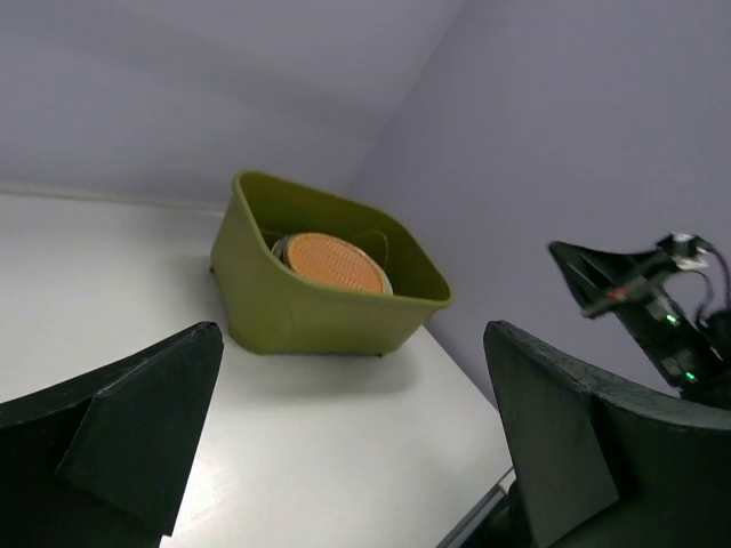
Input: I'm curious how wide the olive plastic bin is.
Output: ~36.0 centimetres.
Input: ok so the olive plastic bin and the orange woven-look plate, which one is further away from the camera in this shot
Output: The orange woven-look plate.
